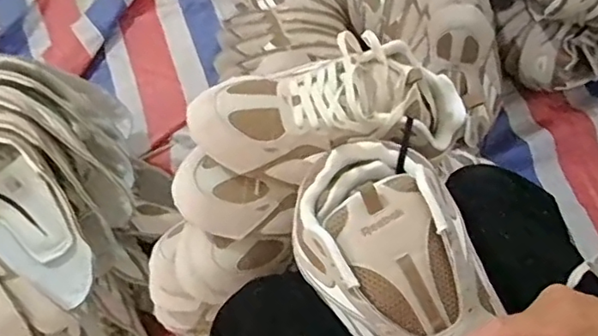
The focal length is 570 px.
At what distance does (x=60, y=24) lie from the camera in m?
1.19

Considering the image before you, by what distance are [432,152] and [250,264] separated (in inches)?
8.06

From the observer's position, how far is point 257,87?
20.94 inches

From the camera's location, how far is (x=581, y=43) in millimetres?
857

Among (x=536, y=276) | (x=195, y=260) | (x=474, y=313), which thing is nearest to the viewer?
(x=474, y=313)

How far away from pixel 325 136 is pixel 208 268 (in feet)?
0.57

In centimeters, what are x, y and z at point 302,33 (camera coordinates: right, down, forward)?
(0.8, -21.4, 90.6)

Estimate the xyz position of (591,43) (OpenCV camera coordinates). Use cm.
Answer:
(46.0, -19.7, 84.8)

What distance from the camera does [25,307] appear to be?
0.65 metres

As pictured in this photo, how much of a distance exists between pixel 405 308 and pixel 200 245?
244 millimetres

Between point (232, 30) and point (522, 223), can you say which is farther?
point (232, 30)

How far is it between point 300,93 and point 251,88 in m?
0.04

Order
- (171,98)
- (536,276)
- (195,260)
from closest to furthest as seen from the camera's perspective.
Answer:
(536,276) → (195,260) → (171,98)

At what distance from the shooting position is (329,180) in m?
0.46

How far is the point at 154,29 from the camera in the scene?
3.766 feet

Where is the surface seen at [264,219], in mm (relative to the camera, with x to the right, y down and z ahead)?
(-31, 49, 540)

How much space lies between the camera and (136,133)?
100.8 centimetres

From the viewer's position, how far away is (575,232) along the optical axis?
816mm

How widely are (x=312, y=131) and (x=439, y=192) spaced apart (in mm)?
136

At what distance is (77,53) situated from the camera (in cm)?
109.5

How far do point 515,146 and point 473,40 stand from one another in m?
0.20

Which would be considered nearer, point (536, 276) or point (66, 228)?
point (536, 276)

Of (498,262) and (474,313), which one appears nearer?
(474,313)
